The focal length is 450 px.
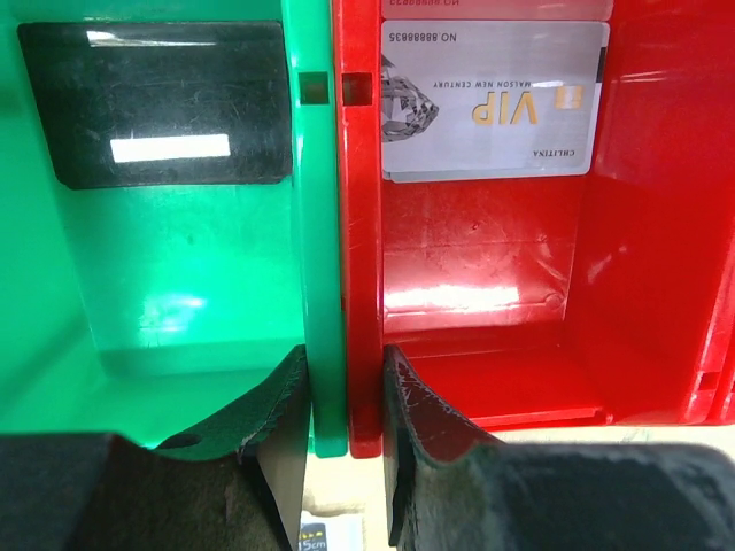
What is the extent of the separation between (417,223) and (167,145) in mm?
102

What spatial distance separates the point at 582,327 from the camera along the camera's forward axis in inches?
7.79

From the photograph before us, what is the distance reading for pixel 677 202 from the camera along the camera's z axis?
0.14m

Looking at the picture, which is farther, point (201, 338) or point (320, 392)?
point (201, 338)

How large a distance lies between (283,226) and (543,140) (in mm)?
112

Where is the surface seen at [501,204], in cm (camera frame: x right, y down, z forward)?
(5.4, -3.1, 18.8)

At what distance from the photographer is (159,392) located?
196 mm

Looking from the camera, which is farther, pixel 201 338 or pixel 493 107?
pixel 201 338

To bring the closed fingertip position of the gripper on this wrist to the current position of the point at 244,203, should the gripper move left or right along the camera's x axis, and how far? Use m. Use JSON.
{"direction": "left", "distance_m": 0.044}

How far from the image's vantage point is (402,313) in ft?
0.66

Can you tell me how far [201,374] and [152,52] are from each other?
133 millimetres

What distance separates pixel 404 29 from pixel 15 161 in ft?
0.47

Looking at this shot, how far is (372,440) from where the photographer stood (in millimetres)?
132

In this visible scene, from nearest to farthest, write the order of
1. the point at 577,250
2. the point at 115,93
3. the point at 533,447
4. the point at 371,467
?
1. the point at 533,447
2. the point at 115,93
3. the point at 577,250
4. the point at 371,467

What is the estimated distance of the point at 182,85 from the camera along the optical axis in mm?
160

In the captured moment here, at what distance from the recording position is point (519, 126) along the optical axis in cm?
17.9

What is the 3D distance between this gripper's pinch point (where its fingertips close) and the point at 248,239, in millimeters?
72

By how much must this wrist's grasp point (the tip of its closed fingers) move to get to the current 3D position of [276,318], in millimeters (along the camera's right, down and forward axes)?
(-35, -7, 52)

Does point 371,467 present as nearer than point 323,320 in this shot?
No

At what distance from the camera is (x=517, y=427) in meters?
0.18

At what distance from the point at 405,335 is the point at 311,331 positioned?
9.4cm

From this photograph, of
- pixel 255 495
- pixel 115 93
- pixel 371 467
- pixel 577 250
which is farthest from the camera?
pixel 371 467

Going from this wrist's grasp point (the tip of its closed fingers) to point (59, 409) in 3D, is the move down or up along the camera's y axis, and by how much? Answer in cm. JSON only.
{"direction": "down", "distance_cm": 2.6}

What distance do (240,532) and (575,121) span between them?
0.18 m

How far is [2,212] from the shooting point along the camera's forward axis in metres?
0.15

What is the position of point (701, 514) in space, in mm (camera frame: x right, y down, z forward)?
(22, 16, 30)

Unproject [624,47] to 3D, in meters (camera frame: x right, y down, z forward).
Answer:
(0.091, -0.084, 0.160)
